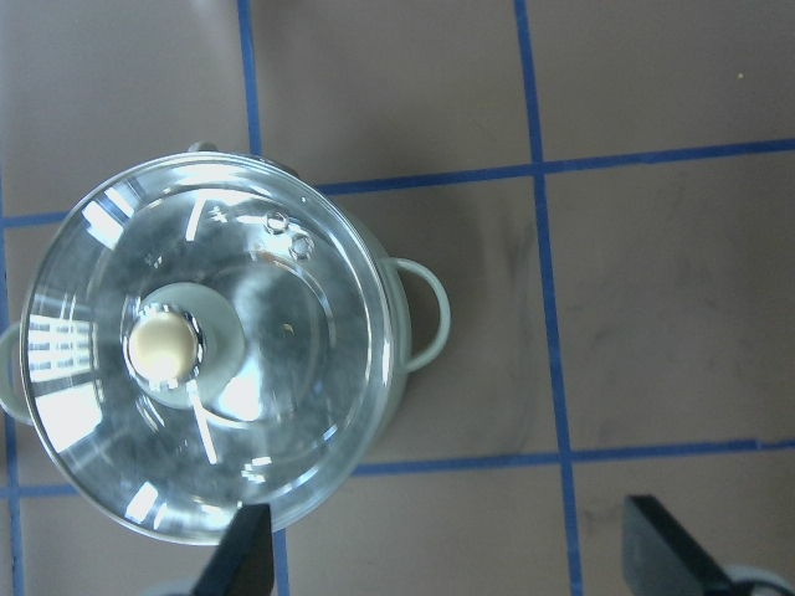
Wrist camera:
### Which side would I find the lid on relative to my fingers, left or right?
Left.

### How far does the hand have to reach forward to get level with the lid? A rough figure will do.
6 in.

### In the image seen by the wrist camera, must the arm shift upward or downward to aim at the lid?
Up.

